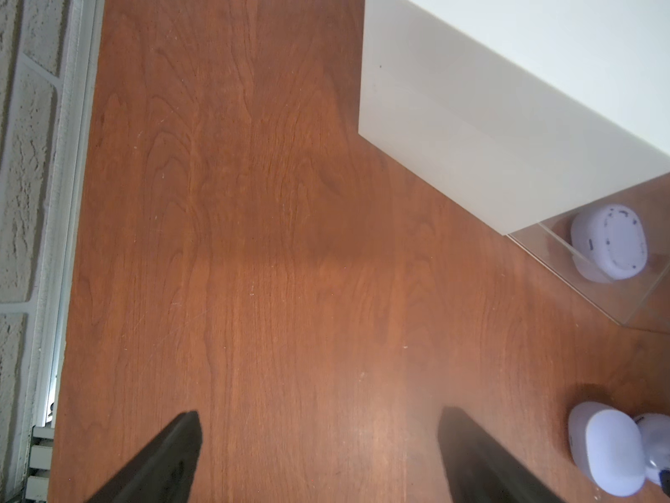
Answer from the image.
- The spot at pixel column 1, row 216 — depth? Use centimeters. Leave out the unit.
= 29.2
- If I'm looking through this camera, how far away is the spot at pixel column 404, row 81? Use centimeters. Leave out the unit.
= 19.0
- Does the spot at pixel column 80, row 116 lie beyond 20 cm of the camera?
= Yes
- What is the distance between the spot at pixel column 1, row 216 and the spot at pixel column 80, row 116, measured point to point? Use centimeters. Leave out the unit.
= 13.8
